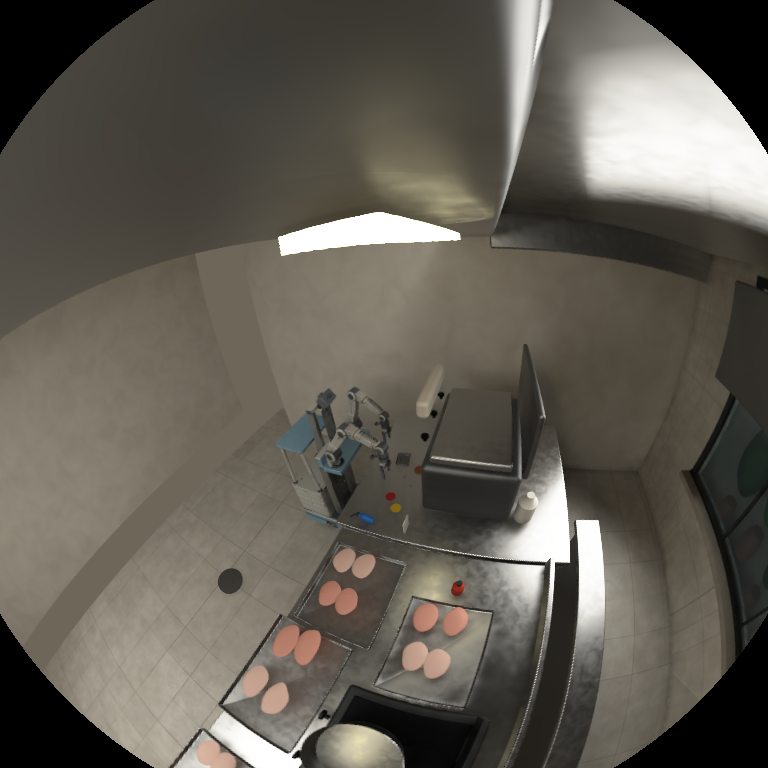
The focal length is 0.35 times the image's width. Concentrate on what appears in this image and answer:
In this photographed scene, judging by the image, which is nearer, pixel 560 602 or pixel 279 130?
pixel 279 130

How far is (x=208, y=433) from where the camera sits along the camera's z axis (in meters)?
4.177

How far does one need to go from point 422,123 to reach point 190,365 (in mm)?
4956

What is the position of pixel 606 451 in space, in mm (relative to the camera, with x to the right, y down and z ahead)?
(2713, 823, 2432)

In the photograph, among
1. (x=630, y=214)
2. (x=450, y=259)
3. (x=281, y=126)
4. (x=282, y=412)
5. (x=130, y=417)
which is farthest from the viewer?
(x=282, y=412)

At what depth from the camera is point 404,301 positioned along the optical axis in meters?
2.588

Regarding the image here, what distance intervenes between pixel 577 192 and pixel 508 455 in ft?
4.603

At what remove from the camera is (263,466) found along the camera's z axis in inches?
139.56

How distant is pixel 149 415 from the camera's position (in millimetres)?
3059

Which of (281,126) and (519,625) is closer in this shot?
(281,126)

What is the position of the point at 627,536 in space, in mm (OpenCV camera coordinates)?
(2581, 1616, 1687)

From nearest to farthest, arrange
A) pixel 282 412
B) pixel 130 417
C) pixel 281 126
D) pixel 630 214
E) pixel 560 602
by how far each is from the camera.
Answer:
pixel 281 126 < pixel 630 214 < pixel 560 602 < pixel 130 417 < pixel 282 412

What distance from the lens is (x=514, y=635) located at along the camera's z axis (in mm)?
864

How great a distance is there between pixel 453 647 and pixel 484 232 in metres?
2.138

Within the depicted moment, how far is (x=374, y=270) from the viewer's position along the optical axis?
2.534 metres

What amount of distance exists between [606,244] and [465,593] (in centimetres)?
272.0

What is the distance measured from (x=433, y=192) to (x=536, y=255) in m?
2.284

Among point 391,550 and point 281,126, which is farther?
point 391,550

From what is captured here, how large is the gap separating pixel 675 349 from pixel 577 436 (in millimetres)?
1545

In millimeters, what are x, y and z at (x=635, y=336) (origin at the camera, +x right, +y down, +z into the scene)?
(2438, -460, 1779)

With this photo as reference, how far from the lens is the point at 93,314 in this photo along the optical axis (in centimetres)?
202.8

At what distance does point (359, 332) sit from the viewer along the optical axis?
2957 millimetres

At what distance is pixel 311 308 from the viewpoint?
9.944 ft
